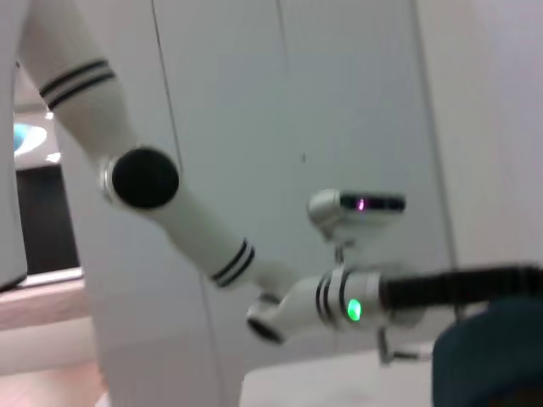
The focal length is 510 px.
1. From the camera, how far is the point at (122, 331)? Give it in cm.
168.5 cm.
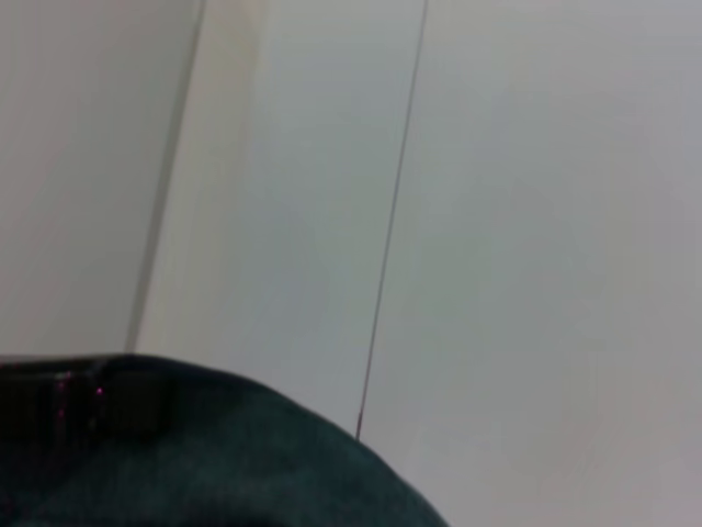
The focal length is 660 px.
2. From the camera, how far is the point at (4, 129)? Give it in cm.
127.5 cm.
